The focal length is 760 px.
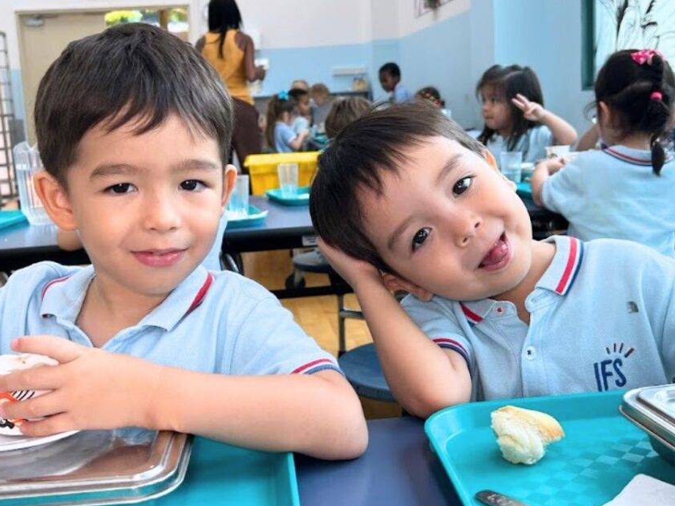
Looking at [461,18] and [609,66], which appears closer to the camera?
[609,66]

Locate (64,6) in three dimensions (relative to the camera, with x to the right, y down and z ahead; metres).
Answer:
(-3.13, -2.83, 8.55)

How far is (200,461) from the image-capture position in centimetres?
67

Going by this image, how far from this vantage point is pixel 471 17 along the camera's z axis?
19.5 ft

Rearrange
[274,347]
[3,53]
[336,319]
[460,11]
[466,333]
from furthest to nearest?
1. [3,53]
2. [460,11]
3. [336,319]
4. [466,333]
5. [274,347]

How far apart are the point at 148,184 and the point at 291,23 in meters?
8.53

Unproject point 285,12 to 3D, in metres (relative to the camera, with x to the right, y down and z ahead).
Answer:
(-0.61, -2.82, 8.92)

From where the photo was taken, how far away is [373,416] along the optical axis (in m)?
2.20

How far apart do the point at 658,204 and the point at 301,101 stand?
5.96m

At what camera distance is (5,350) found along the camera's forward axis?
956 millimetres

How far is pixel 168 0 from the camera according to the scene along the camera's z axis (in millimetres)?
8681

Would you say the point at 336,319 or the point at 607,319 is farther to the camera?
the point at 336,319

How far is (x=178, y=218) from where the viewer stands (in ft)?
2.67

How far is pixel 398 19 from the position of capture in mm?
8622

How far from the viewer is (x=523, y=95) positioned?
339 centimetres

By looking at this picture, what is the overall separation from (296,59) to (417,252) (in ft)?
27.5

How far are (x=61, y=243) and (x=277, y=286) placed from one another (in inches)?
112

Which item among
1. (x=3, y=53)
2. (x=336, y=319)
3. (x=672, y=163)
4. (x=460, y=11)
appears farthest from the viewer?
(x=3, y=53)

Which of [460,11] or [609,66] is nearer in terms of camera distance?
[609,66]

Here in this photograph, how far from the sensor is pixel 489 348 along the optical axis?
1000 millimetres

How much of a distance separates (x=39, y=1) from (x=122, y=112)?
8.76 metres

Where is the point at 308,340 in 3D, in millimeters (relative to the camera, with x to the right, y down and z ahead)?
(-33, 98, 842)

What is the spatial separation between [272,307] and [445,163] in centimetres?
27
